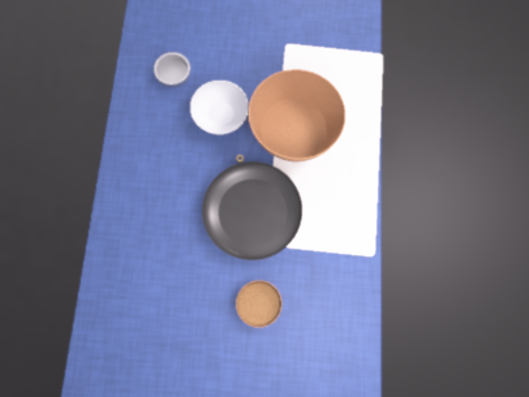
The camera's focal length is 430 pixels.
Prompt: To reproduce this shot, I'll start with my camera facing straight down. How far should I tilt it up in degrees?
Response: 14 degrees

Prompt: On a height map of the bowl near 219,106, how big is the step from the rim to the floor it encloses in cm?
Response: 3.3 cm

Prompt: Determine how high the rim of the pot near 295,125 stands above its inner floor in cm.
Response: 7.4 cm

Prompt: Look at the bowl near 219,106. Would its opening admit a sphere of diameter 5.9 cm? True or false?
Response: True

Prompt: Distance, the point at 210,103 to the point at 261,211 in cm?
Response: 25.0 cm

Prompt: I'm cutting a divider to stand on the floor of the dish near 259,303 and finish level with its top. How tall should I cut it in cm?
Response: 2.0 cm

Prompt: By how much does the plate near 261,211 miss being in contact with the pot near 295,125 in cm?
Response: 1.8 cm

